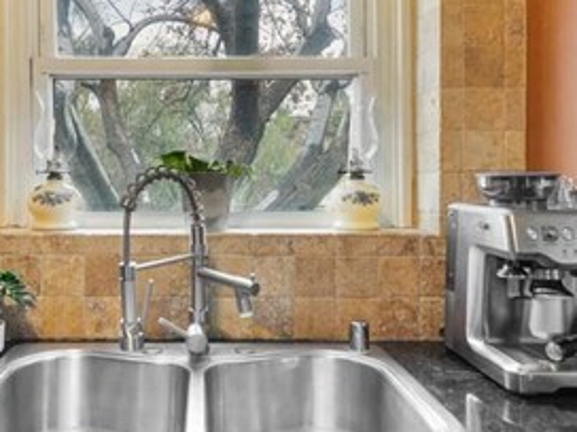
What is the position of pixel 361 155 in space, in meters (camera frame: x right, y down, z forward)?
(0.18, -0.16, 1.61)

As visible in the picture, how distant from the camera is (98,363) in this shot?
50.7 inches

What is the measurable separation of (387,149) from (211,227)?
0.52 meters

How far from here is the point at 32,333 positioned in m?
1.36

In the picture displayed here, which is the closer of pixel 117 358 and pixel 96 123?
pixel 117 358

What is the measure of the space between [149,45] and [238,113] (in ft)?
0.95

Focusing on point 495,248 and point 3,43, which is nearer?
point 495,248

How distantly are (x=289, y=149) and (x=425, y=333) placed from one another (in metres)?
0.56

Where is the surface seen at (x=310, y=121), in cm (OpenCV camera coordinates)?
(5, -25, 163)

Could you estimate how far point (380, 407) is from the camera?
4.00 feet

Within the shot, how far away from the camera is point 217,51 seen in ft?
5.25

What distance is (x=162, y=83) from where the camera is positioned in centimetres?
158

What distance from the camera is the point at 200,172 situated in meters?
1.35

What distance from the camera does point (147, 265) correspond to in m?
1.28

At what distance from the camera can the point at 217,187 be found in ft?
4.49

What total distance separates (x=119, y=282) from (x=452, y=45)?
3.00 feet

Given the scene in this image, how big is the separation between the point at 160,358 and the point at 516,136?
92 centimetres

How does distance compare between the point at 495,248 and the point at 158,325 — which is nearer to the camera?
the point at 495,248

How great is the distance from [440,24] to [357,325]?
696 mm

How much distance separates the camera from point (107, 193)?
158 cm

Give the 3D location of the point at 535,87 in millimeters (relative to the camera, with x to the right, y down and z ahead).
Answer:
(530, -280, 1400)
